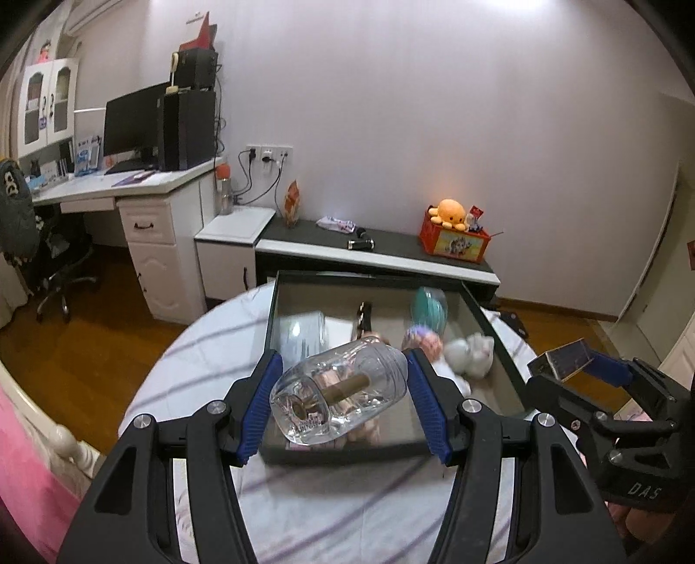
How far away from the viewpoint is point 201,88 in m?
0.832

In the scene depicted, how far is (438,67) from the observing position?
35.64 inches

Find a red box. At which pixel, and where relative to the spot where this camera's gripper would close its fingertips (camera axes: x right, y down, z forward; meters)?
[454, 243], offset (0.560, -0.243, 1.096)

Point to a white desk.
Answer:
[109,187]

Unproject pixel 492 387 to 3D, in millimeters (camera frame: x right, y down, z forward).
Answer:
(193, 130, 283)

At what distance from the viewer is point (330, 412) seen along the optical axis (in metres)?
0.096

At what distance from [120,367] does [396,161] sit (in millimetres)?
1681

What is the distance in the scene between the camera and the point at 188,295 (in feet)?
3.596

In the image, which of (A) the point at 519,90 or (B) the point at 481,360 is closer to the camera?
(B) the point at 481,360

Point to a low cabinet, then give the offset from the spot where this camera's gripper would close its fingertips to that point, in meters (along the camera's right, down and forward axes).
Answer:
[378,252], offset (0.170, -0.187, 1.072)

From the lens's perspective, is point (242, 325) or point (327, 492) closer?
point (327, 492)

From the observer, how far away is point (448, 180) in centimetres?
125.3

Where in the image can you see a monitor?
[130, 126]

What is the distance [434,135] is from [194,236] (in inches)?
49.11

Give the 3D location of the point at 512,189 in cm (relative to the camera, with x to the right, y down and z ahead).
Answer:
(98.6, -55.3, 123.9)

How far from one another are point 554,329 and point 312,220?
1932 mm

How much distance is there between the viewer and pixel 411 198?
132.8 cm

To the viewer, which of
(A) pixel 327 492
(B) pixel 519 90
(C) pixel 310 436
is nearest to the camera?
(C) pixel 310 436

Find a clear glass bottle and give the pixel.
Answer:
(339, 397)

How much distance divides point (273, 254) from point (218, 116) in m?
0.813

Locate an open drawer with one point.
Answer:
(272, 330)

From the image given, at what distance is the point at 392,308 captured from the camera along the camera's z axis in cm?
39.3

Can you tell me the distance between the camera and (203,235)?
1085mm
